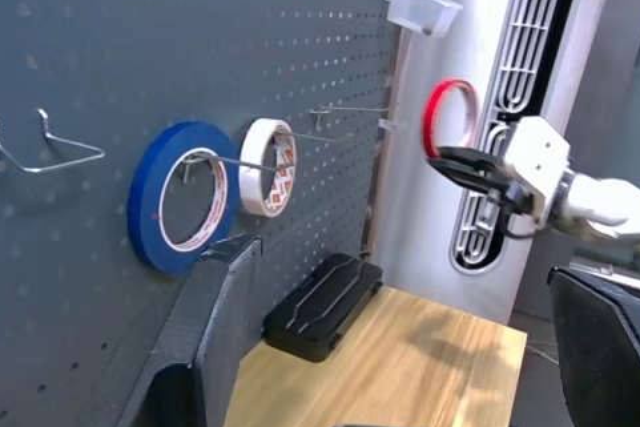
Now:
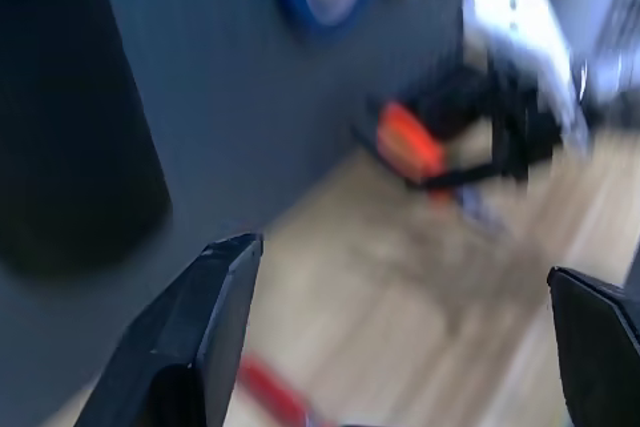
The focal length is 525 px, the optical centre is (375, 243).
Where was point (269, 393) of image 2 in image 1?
out of view
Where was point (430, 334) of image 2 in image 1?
out of view
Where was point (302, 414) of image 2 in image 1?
out of view
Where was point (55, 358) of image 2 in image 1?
out of view
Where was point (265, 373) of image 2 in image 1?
out of view
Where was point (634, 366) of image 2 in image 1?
on the gripper
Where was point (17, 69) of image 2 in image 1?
out of view
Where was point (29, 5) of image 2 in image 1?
out of view
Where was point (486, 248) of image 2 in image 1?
out of view
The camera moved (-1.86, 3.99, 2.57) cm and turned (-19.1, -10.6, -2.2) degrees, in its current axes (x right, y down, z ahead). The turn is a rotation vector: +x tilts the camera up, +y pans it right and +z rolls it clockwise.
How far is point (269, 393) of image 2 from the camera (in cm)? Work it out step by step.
Same point in image 1: out of view, so can't triangulate
Depth ≈ 37.7 cm
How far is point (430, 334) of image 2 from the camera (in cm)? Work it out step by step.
Same point in image 1: out of view, so can't triangulate
Depth ≈ 41.1 cm
